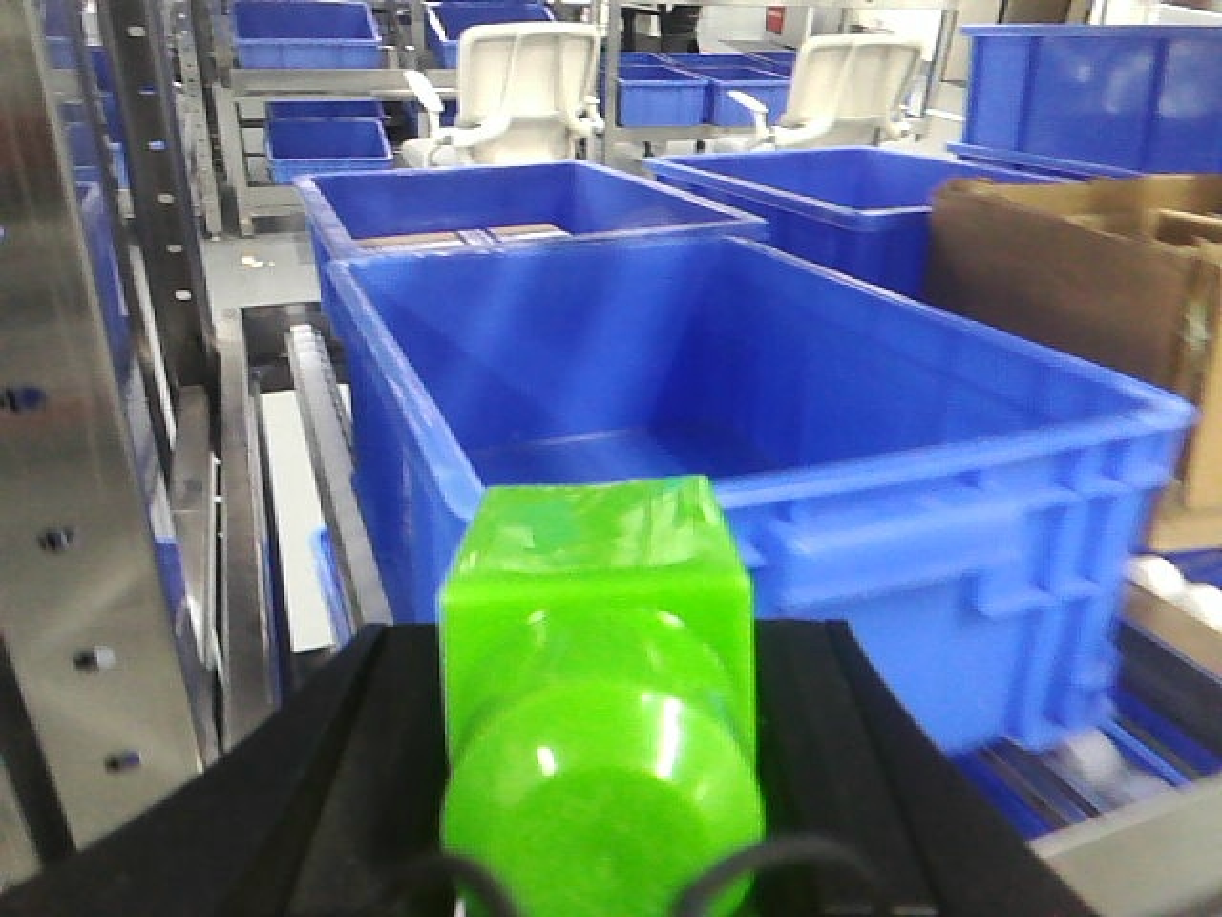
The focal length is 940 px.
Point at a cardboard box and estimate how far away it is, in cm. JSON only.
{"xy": [1070, 287], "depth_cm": 65.7}
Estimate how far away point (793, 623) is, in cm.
11.3
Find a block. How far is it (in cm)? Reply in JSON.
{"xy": [594, 575], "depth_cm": 9.8}
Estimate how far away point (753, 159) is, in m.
1.23
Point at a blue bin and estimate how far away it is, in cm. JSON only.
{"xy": [955, 505], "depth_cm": 35.3}
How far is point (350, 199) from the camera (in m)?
1.08
